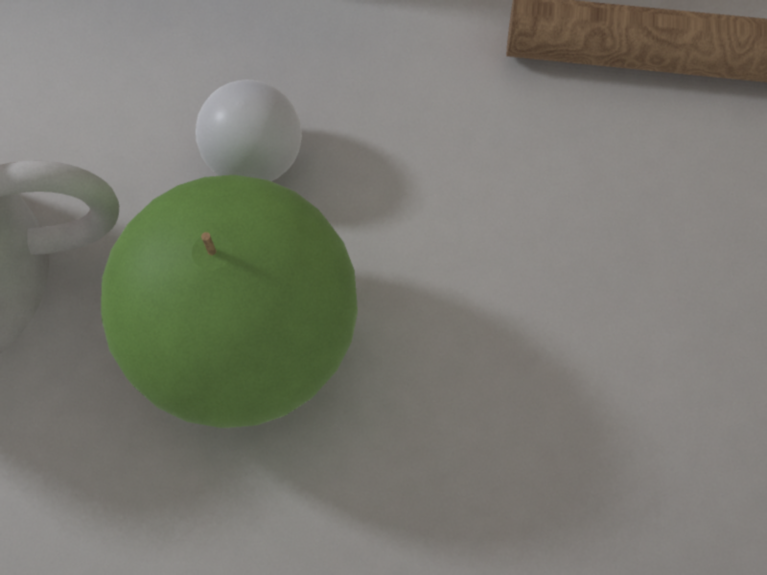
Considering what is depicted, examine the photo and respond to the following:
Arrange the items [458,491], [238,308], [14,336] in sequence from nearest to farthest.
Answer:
[238,308]
[458,491]
[14,336]

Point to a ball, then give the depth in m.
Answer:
(248, 130), 0.342 m

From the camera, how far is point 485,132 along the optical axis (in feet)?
1.261

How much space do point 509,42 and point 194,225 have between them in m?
0.165

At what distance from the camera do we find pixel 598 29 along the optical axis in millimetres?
375

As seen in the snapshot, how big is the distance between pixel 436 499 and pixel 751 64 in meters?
0.210

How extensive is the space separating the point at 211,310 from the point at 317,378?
43 millimetres

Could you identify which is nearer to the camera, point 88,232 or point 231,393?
point 231,393

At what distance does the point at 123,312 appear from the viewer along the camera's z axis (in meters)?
0.284

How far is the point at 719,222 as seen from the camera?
1.206ft

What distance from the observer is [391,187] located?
0.375m

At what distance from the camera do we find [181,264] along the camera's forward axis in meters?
0.279

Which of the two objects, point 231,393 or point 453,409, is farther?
point 453,409

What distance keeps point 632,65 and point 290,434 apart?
0.656 feet

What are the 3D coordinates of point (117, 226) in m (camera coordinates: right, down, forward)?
(-0.103, -0.024, 0.369)

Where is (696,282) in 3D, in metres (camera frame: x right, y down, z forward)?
(0.118, -0.002, 0.358)

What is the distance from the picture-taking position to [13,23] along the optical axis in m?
0.407

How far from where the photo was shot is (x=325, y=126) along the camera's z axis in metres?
0.386
